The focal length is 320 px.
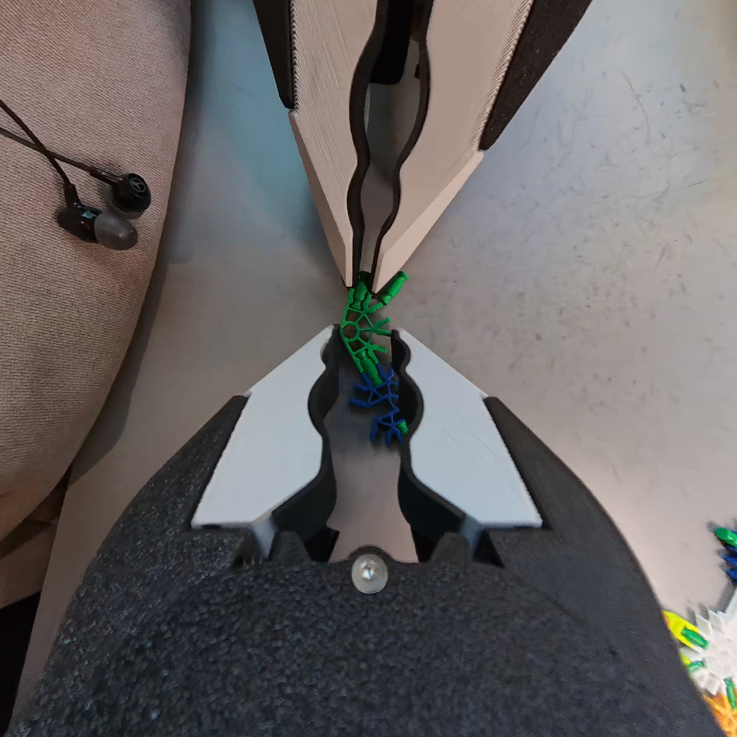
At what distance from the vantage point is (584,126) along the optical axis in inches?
6.77

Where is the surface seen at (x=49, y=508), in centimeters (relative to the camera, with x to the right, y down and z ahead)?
(-14.3, 6.3, 14.5)

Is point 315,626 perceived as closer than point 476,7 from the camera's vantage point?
Yes

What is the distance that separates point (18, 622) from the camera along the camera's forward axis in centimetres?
15.2

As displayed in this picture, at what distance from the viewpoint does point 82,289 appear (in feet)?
0.38

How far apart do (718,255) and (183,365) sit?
0.940 ft

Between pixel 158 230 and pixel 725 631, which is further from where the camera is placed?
pixel 725 631

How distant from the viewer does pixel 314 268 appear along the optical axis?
0.15m

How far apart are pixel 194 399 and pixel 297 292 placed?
0.07m

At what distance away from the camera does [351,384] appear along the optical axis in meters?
0.15

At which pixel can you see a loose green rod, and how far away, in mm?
[394,287], 149 mm

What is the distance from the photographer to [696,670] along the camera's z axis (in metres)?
0.16

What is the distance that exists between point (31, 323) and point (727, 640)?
0.34 metres

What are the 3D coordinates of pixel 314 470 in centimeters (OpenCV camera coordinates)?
(-1.2, 2.3, 7.3)

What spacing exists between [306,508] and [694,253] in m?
0.24

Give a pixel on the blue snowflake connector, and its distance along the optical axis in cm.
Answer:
(377, 402), 15.2 cm

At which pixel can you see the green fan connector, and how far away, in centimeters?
[359,329], 14.6 centimeters

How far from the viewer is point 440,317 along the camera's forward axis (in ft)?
0.53

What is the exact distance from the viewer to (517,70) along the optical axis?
0.284 feet

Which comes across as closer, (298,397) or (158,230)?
(298,397)
